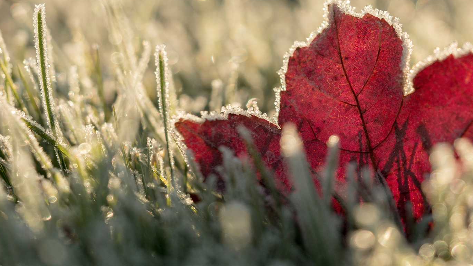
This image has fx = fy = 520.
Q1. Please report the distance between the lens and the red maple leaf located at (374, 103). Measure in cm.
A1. 8.4 centimeters.

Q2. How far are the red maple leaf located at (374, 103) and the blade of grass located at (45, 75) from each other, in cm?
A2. 5.4 centimeters.

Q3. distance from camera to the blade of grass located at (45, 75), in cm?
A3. 8.5 centimeters.

